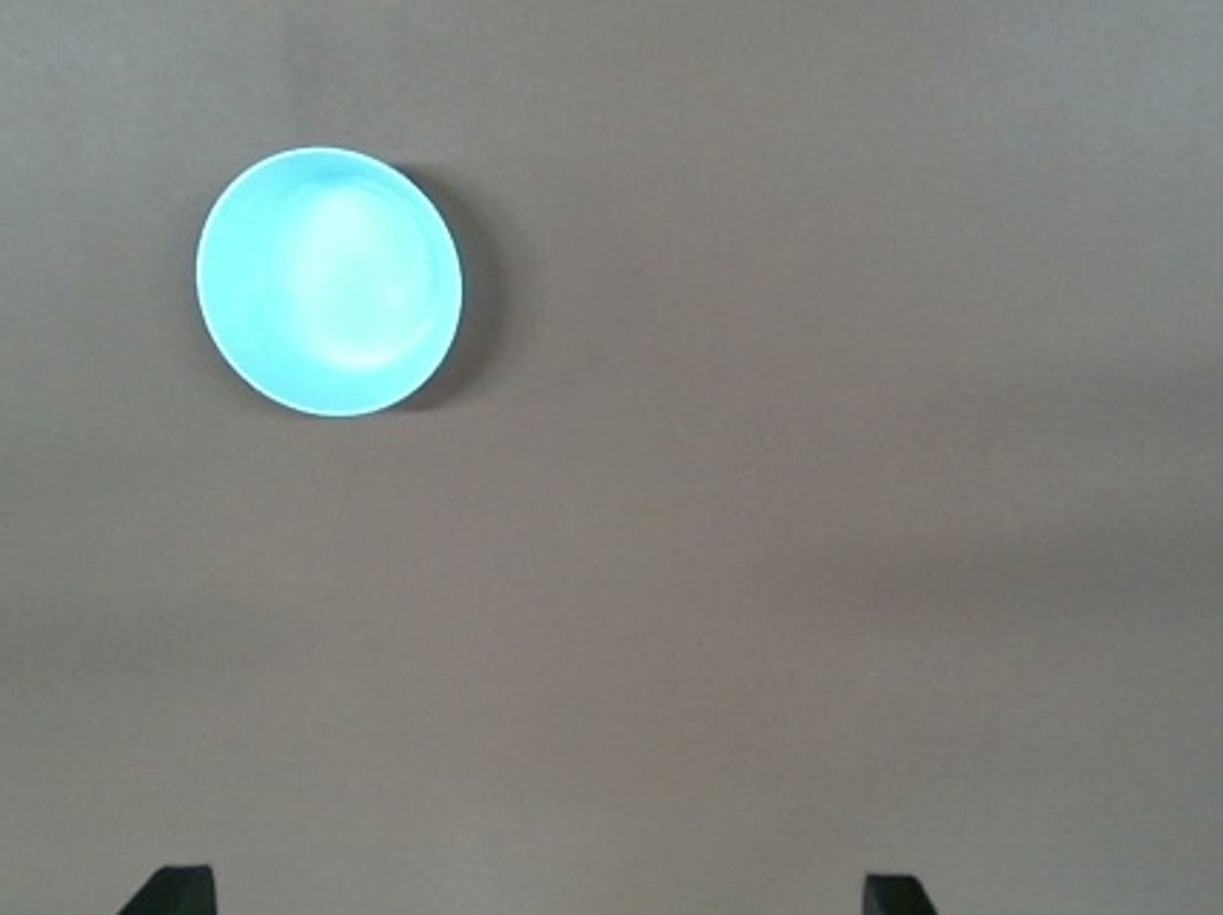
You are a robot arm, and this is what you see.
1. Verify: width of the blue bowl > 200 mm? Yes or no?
no
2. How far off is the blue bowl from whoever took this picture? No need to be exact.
535 mm
